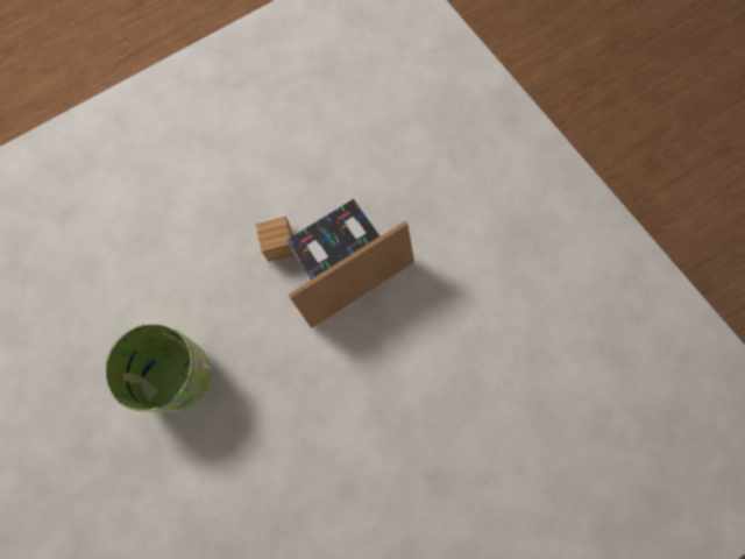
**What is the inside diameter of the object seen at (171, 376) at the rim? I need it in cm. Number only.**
9.2

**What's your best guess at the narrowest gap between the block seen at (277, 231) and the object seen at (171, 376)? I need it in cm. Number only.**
13.1

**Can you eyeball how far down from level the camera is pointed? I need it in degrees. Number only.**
73

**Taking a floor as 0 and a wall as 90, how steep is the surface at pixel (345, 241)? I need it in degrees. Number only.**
0

